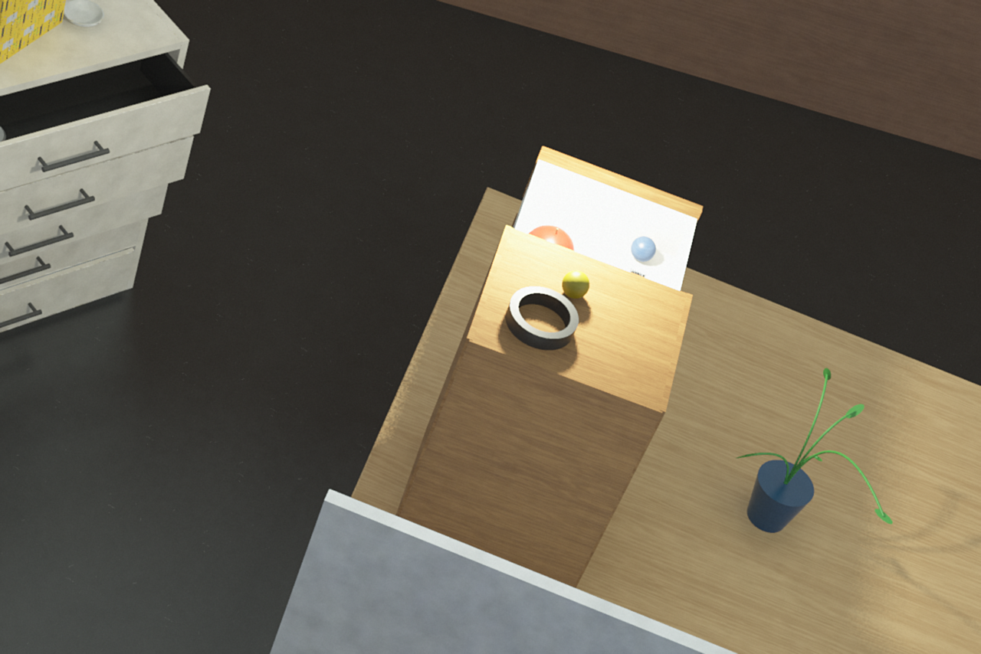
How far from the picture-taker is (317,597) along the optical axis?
2680 mm

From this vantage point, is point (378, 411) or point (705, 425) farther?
point (378, 411)

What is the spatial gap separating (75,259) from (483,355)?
177.3 cm

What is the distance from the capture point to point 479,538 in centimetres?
307.4

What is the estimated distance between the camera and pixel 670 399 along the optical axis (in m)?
3.519

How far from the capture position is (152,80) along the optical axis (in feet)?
13.778

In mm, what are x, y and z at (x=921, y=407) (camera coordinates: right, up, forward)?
(766, -144, 3685)

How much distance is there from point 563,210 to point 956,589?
0.908m

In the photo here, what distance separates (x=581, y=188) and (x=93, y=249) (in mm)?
1546

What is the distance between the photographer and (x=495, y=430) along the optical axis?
292.0 centimetres

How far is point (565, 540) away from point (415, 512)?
22.8cm

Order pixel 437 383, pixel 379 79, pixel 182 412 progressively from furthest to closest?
pixel 379 79 → pixel 182 412 → pixel 437 383

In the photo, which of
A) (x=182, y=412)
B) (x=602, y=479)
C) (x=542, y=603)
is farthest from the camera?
(x=182, y=412)

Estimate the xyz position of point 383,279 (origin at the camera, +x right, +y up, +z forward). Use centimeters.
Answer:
(-25.0, 11.0, 484.3)

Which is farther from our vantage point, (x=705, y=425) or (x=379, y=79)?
(x=379, y=79)

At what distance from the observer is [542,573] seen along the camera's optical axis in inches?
121.78

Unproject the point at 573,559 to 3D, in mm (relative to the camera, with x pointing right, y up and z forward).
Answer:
(123, -343, 3058)

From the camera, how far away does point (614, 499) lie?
2.958 meters

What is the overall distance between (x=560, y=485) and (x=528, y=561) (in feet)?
0.584

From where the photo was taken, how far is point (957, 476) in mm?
3586

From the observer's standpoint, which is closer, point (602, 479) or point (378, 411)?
point (602, 479)

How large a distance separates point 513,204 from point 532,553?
88.5 centimetres

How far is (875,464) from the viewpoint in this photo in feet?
11.645
